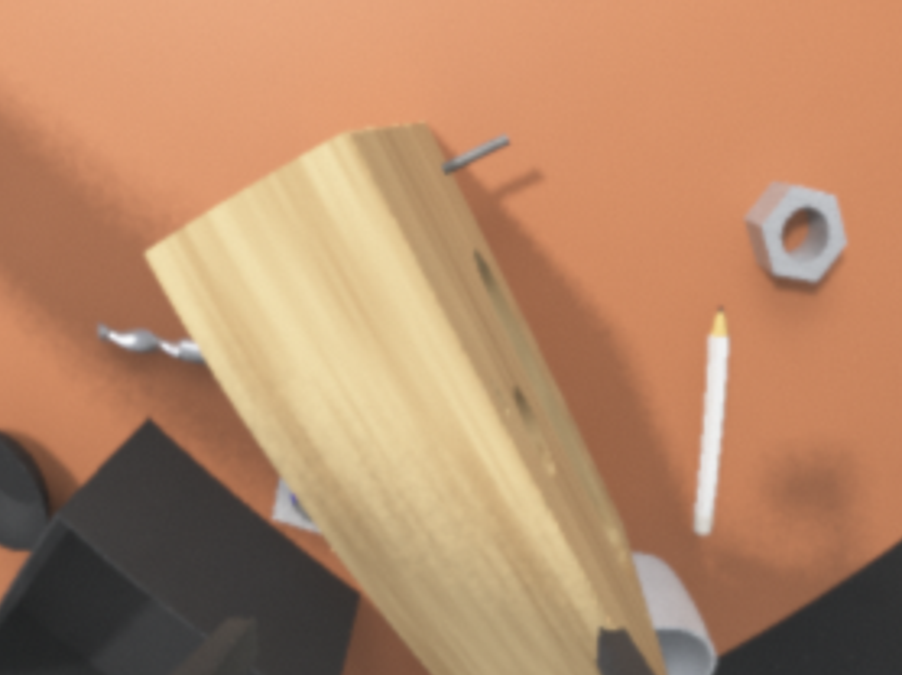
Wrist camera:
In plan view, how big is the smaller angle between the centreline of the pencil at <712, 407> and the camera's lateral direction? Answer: about 85 deg
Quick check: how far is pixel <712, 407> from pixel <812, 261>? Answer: about 8.3cm
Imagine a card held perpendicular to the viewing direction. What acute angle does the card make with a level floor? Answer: about 20 deg
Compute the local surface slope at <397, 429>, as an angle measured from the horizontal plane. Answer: about 0 deg
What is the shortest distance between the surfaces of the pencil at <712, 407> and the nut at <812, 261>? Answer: about 2.6cm
